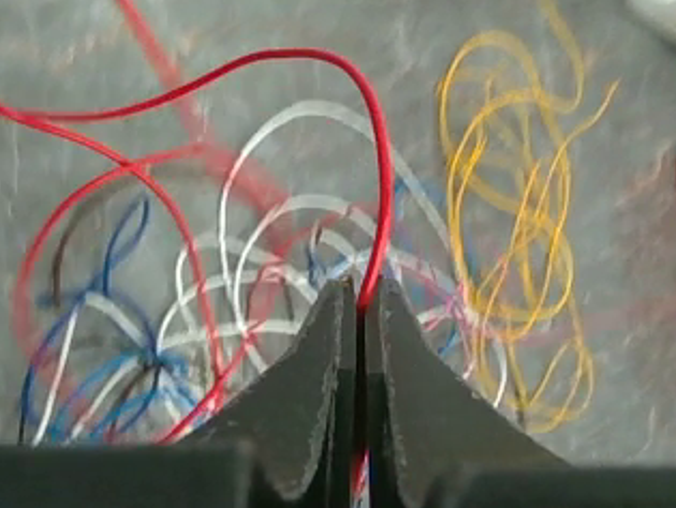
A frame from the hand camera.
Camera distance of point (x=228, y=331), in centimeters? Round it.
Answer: approx. 35 cm
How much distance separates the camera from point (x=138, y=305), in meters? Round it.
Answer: approx. 0.32 m
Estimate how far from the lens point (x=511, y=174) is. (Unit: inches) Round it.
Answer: approx. 20 in
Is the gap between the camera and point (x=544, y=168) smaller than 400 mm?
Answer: no
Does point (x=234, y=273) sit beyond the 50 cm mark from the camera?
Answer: no
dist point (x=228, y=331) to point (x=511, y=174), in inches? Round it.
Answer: approx. 9 in
